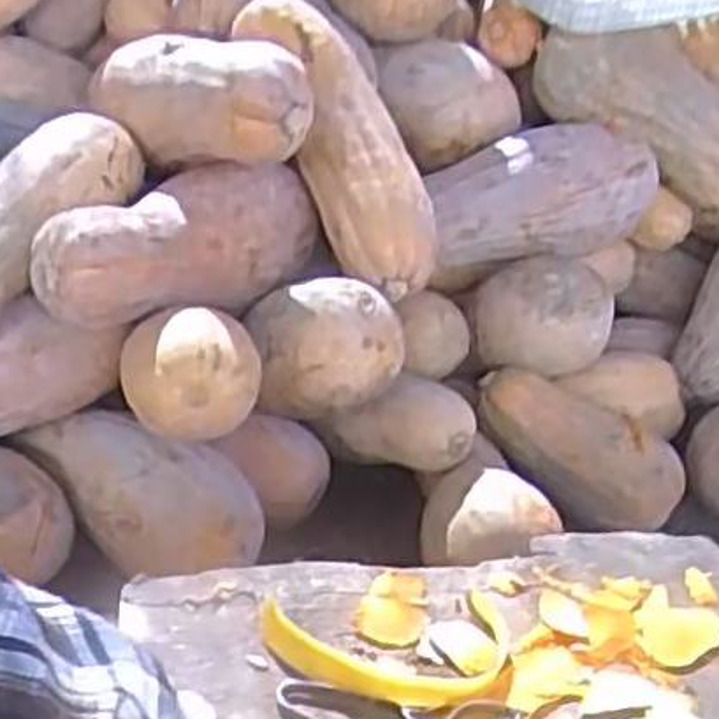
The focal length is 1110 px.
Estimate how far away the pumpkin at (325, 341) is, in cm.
128.5
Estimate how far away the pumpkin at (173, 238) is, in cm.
126.9
